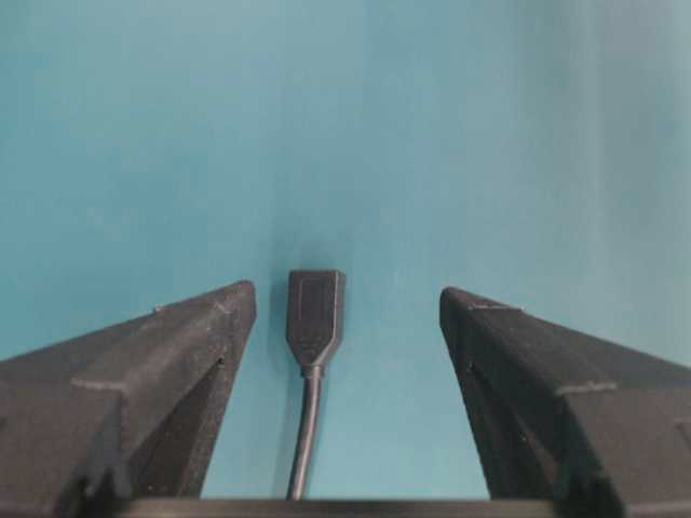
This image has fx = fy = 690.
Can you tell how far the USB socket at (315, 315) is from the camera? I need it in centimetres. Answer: 22.4 cm
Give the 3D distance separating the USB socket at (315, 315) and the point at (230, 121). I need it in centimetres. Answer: 7.8 cm
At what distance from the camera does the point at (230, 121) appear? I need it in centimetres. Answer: 24.6 cm
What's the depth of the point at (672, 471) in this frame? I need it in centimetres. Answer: 6.7 cm
